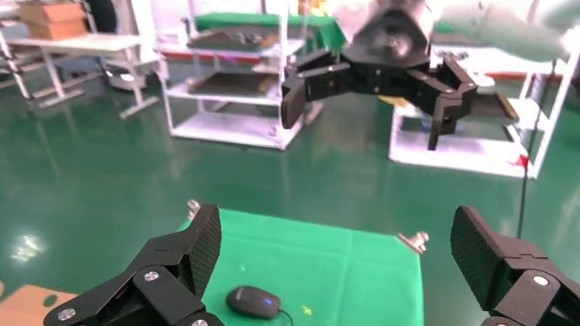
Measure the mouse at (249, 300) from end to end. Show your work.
Real size ≈ 9.7 cm
Edge pixels: (227, 295), (280, 309)
Size in the image = √((280 − 227)² + (309 − 295)²) = 55 px
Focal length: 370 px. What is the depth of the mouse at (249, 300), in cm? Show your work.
Distance = focal length × real size / size in the image = 370 × 9.7 / 55 = 65.3 cm
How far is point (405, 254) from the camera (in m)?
0.78
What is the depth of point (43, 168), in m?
2.15
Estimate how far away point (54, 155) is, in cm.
227.0
